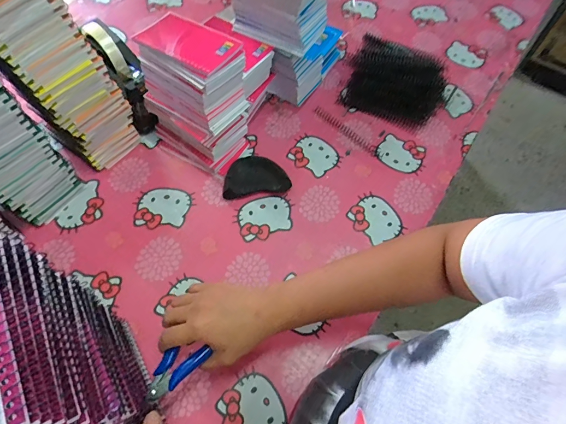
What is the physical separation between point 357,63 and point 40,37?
511mm

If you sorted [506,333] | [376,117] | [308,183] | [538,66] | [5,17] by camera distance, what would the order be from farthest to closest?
[538,66] → [376,117] → [308,183] → [5,17] → [506,333]

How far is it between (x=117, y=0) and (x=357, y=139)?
63.7 cm

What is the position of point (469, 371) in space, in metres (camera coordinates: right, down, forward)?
(0.106, 0.091, 0.205)

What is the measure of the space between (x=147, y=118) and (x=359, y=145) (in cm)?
36.5

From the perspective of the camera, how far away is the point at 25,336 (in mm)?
225

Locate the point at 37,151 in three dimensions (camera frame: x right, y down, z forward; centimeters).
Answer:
(-32.4, -8.1, 47.4)

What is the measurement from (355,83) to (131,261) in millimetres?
493

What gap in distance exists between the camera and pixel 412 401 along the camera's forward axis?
0.718ft

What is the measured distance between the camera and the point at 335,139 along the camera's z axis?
631 mm

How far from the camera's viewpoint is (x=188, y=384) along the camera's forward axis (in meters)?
0.44

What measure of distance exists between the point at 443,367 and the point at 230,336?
21.0cm

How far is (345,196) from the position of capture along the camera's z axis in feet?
1.90

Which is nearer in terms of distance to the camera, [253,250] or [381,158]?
[253,250]

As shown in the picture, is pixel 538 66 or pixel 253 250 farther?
pixel 538 66

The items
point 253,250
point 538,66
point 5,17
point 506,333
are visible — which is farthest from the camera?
point 538,66

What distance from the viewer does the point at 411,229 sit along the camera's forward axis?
557mm

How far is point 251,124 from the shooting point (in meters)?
0.64

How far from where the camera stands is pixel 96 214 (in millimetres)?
550

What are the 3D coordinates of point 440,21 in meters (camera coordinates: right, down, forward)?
(0.353, -0.428, 0.803)

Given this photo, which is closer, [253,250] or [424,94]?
[253,250]

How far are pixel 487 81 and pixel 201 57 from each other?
1.810 feet

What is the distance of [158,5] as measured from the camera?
789 millimetres
